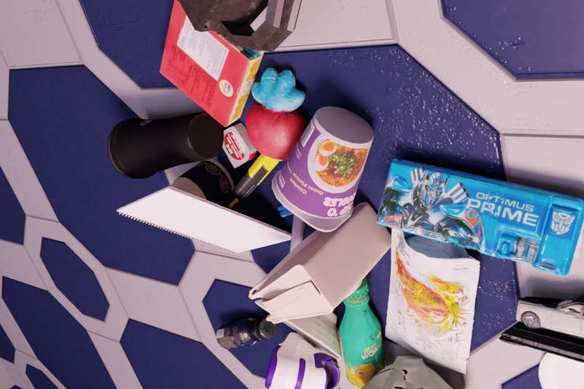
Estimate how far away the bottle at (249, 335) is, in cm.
131.9
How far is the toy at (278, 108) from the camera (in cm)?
94.3
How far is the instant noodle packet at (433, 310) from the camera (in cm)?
96.9
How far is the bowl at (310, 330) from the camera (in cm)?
113.0
